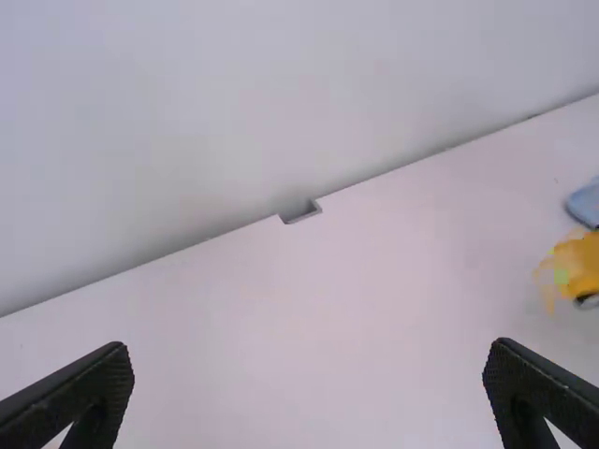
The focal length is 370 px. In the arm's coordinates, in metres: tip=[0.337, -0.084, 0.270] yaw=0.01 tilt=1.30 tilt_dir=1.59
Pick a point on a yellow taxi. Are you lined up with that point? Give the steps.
Yellow taxi: at (579, 265)
Going straight down, the gripper lands: below the picture
Gap right in the picture ≈ 0.235 m
Gap up in the picture ≈ 0.170 m
Picture right, in the arm's axes = (cos(yaw), sin(yaw)) = (cos(0.01), sin(0.01)) = (1.000, 0.010)
Picture up, in the arm's axes = (-sin(yaw), cos(yaw)) = (-0.010, 1.000)
Move = gap right · picture right + gap up · picture up = 0.235 · (1.000, 0.010) + 0.170 · (-0.010, 1.000) = (0.233, 0.172) m
New position = tip + move = (0.337, -0.084) + (0.233, 0.172) = (0.570, 0.088) m
Distance to move = √(0.233² + 0.172²) = 0.290 m
Lined up (within 0.02 m)? 0.290 ≥ 0.02, so no
